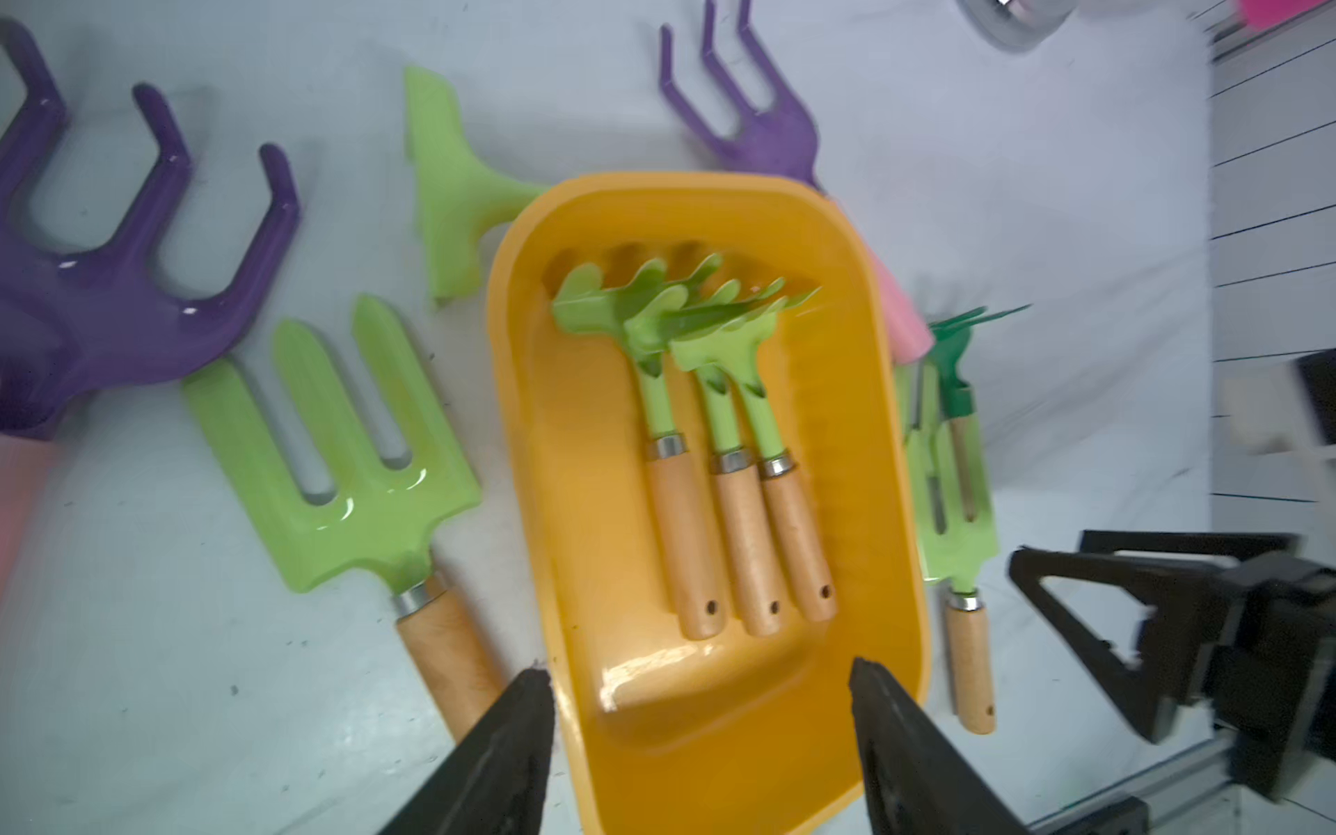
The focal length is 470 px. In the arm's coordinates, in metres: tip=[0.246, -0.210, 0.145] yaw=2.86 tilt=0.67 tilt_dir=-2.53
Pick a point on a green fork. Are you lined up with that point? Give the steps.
Green fork: pixel (339, 463)
Going straight down, the gripper lands at: (555, 545)
Gap right in the image ≈ -0.082 m
Gap up in the image ≈ 0.038 m
Image right, in the arm's axes = (cos(yaw), sin(yaw)) = (cos(2.86), sin(2.86)) = (-0.961, 0.278)
Image up, in the arm's axes = (-sin(yaw), cos(yaw)) = (-0.278, -0.961)
Move = gap right × image right + gap up × image up = -0.082 × (-0.961, 0.278) + 0.038 × (-0.278, -0.961) = (0.068, -0.059) m
New position = tip + move = (0.246, -0.210) + (0.068, -0.059) = (0.314, -0.269) m
Distance to move = √(0.068² + (-0.059)²) = 0.090 m
Lined up (within 0.02 m)? 0.090 ≥ 0.02, so no
